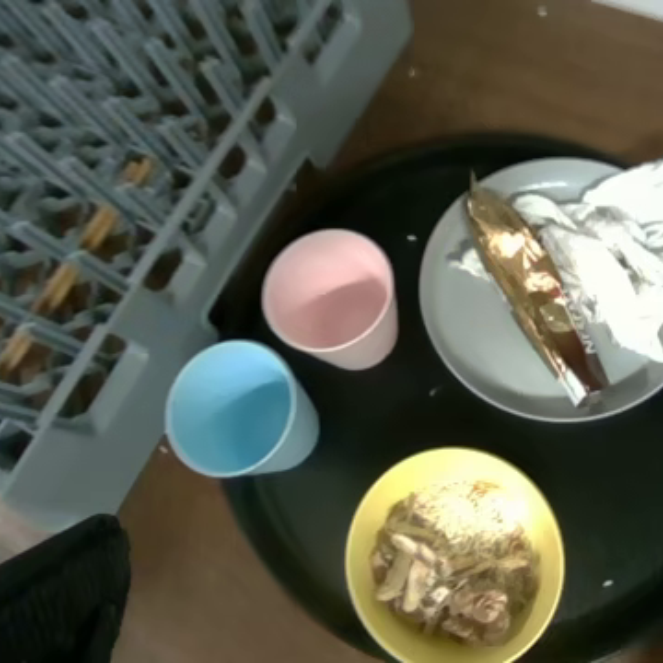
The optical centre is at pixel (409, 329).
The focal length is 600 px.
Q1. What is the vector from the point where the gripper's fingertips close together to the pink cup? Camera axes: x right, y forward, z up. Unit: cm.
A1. [-5.2, 30.0, 5.0]

